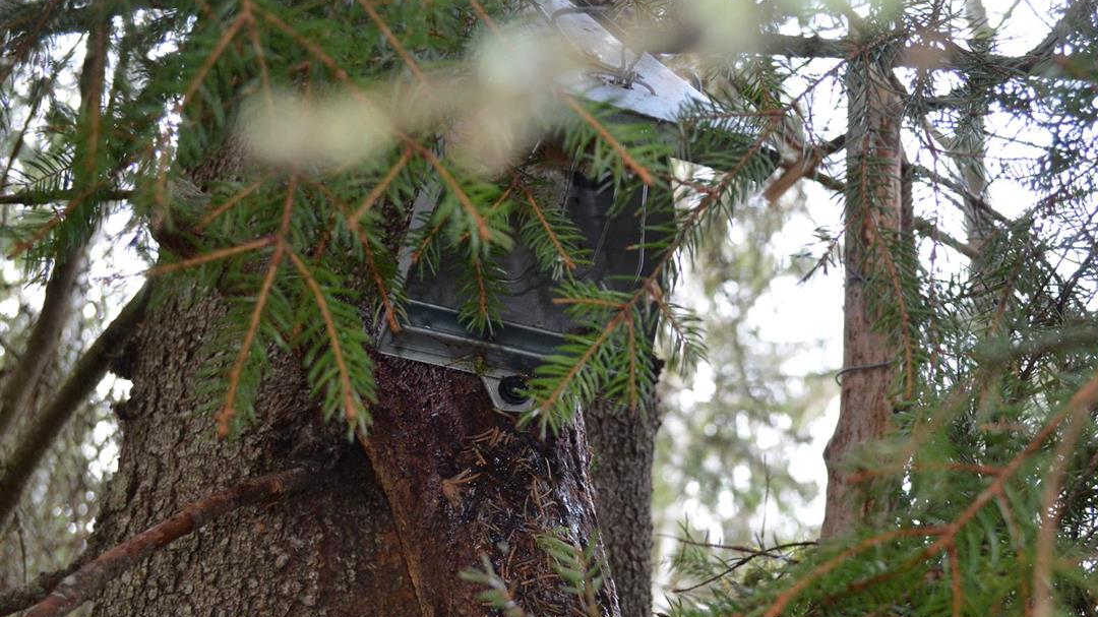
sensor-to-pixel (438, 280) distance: 3.6 feet
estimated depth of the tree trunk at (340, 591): 4.1 feet
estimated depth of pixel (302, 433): 4.1 feet
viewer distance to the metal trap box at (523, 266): 3.7 feet
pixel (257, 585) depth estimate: 4.1 feet
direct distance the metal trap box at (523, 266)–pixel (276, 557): 1.0 feet
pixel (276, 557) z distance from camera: 4.1 feet
